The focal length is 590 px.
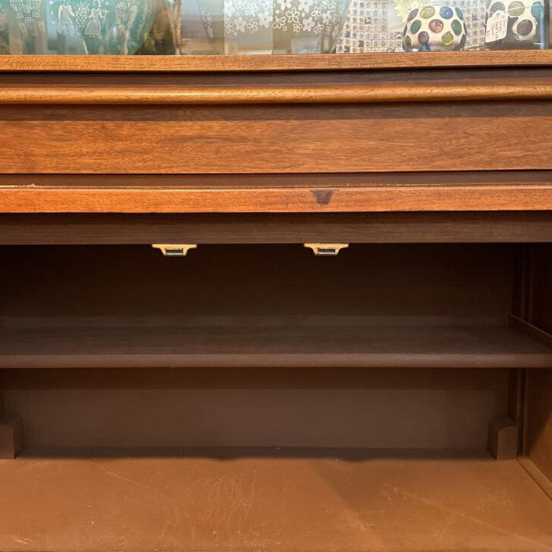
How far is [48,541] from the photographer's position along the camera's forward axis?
845 mm

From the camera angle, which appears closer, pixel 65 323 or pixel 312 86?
pixel 312 86

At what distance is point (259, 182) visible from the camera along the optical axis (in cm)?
84

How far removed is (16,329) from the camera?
1136 mm

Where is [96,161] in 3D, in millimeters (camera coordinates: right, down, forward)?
(-257, -164, 828)

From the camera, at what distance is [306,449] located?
119cm

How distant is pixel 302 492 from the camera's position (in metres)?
1.01

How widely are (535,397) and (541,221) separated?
1.53 ft

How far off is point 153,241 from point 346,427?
2.06 feet

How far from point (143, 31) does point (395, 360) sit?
645 millimetres

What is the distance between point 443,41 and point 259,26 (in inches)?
11.1

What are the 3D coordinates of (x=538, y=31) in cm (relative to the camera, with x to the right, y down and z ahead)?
(39, -36, 89)

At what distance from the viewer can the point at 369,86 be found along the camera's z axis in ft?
2.72

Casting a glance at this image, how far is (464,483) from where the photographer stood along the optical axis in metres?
1.06

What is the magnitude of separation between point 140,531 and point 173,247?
1.43ft

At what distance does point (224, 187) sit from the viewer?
0.84 meters

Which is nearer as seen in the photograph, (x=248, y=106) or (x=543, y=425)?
(x=248, y=106)

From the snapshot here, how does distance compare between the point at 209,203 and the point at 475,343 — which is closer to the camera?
the point at 209,203

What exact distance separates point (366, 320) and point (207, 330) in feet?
1.05

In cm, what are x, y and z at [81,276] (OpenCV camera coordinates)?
(-39, 0, 116)

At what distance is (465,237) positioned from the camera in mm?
797
